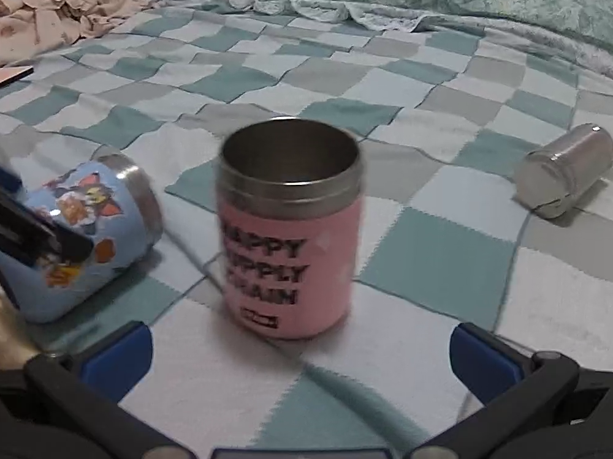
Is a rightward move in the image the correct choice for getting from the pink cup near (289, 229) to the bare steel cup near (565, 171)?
yes

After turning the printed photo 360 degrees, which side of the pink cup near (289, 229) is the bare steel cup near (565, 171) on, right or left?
right

